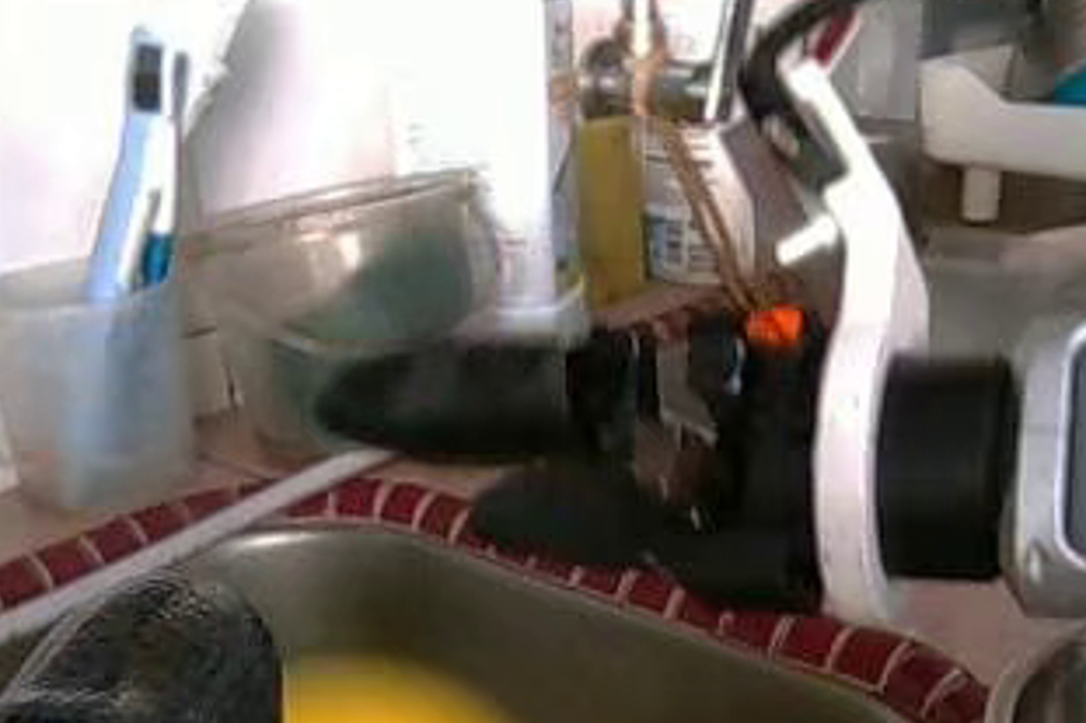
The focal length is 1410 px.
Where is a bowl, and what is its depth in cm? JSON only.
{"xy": [309, 284], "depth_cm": 50.5}
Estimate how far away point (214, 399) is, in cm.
54.2
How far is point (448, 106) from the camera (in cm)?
58.1
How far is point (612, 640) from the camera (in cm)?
46.9
